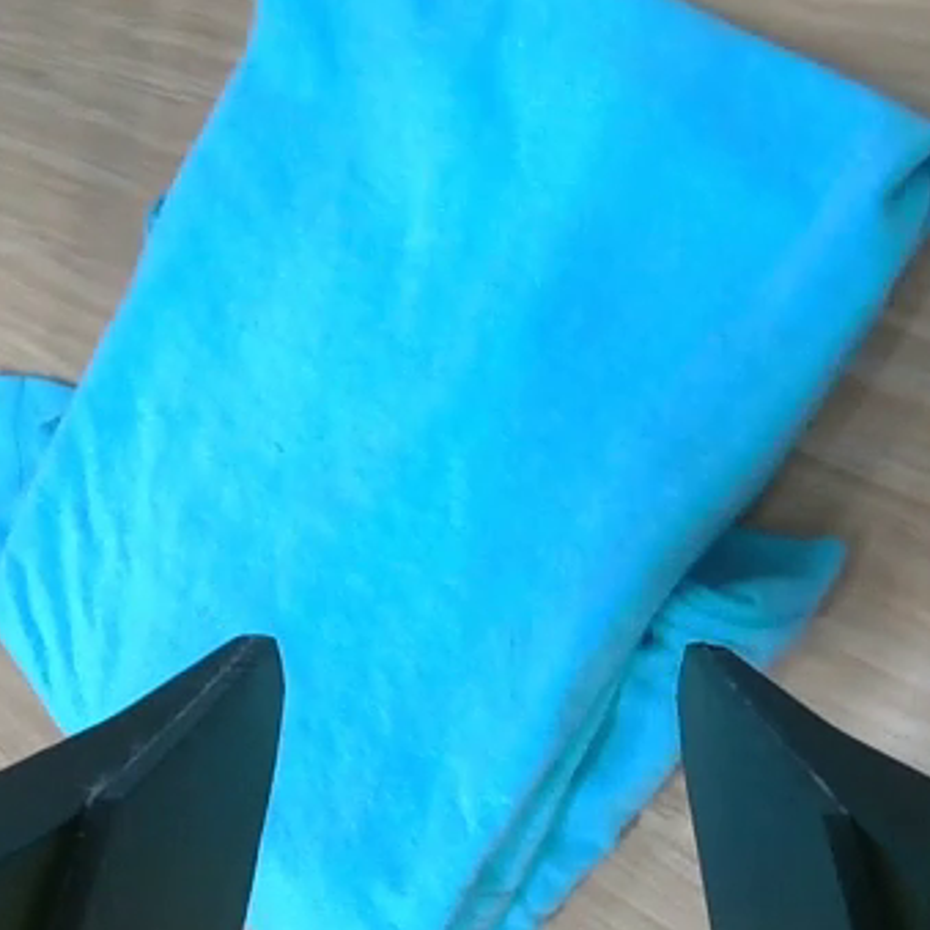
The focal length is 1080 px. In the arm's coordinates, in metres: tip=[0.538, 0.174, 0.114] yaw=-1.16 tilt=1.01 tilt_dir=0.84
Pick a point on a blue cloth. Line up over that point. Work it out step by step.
Blue cloth: at (522, 251)
Where the gripper would land: (667, 636)
Offset right in the image ≈ -0.033 m
Offset up in the image ≈ 0.078 m
Image right, in the arm's axes = (cos(yaw), sin(yaw)) = (cos(-1.16), sin(-1.16)) = (0.399, -0.917)
Image up, in the arm's axes = (-sin(yaw), cos(yaw)) = (0.917, 0.399)
Move = offset right · image right + offset up · image up = -0.033 · (0.399, -0.917) + 0.078 · (0.917, 0.399) = (0.058, 0.061) m
Target = tip + move = (0.538, 0.174) + (0.058, 0.061) = (0.596, 0.235) m
Length of the move = √(0.058² + 0.061²) = 0.084 m
Already lined up (within 0.02 m)? 0.084 ≥ 0.02, so no
